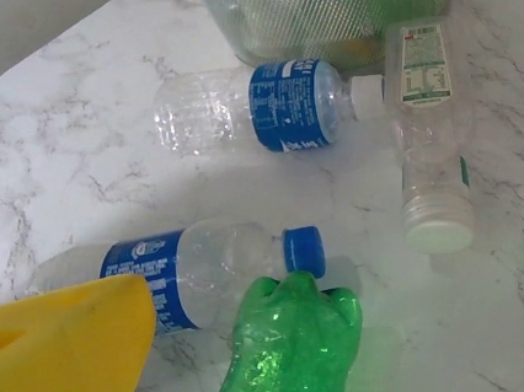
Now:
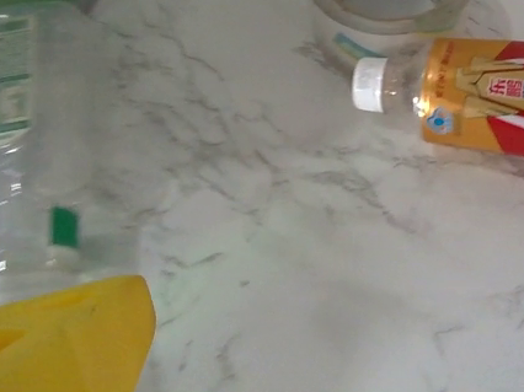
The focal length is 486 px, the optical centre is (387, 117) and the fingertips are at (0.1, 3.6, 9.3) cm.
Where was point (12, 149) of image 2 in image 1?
[440, 108]
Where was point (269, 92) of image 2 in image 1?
out of view
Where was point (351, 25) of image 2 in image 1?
out of view
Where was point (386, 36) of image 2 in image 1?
out of view
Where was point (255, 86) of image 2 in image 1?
out of view
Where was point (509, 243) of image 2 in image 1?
out of view
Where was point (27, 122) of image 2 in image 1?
[448, 92]
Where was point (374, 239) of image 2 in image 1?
out of view
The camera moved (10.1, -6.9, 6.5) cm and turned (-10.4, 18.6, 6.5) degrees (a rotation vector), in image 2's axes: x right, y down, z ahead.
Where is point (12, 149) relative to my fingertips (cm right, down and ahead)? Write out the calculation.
Match in image 1: (440, 108)
Lens distortion: small
Corrected for the turn = (440, 108) rotated by (10.4, -18.6, -6.5) degrees = (273, 20)
Shift in x = 273 - 12 = 261 px
Pixels from centre = 273 - 387 = -114 px
Depth = (focal length * move right - pixels from centre * move ahead) / shift = (486 * 10.1 - (-114) * 6.5) / 261 = (4908.6 - (-741)) / 261 = 5649.6 / 261 = 21.6 cm
Right of the camera: about -16.9 cm
Down from the camera: about 1.5 cm
From the fingertips = (right, down, depth) - fingertips = (-16.9, 1.5, 21.6) - (0.1, 3.6, 9.3) = (-17.0, -2.1, 12.3) cm
Is that point where the fingertips would close? no
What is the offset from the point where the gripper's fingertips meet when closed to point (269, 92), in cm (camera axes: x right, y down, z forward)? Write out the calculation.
Match in image 1: out of view, so can't triangulate
Depth by eye: about 29.8 cm
Right of the camera = (x - centre x) * depth / focal length = (269 - 387) * 29.8 / 486 = -7.2 cm
Down from the camera = (y - centre y) * depth / focal length = (92 - 117) * 29.8 / 486 = -1.5 cm
From the fingertips = (right, down, depth) - fingertips = (-7.2, -1.5, 29.8) - (0.1, 3.6, 9.3) = (-7.3, -5.1, 20.5) cm
Is that point where the fingertips would close? no
